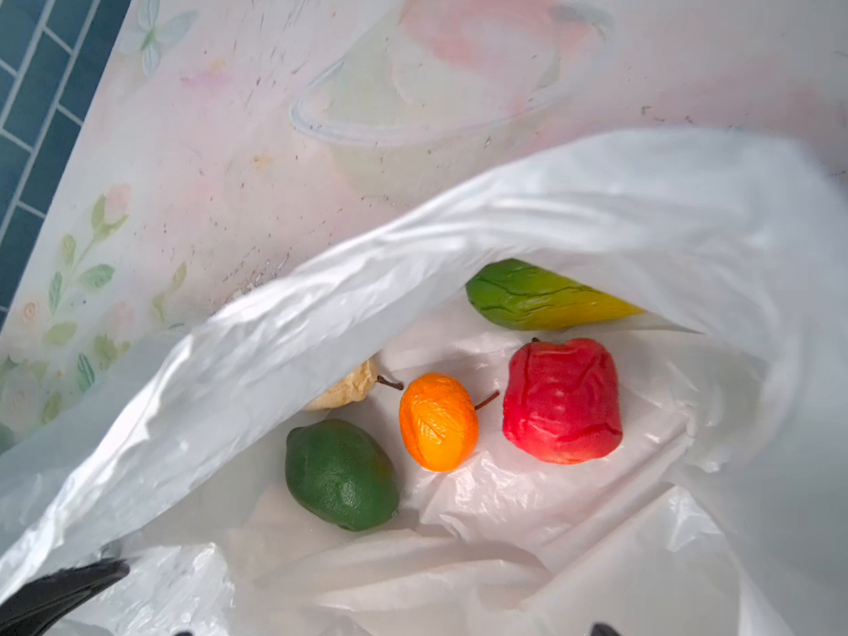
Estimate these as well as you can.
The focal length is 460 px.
To make space for a caption beside the green avocado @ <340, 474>, away from the red fruit @ <561, 424>, should the image be padded on the left or right edge? Answer in JSON.

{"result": "left"}

If you cropped inward from the right edge of this photo, which would be cut off first, the green avocado or the red fruit @ <561, 424>? Answer in JSON.

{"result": "the red fruit"}

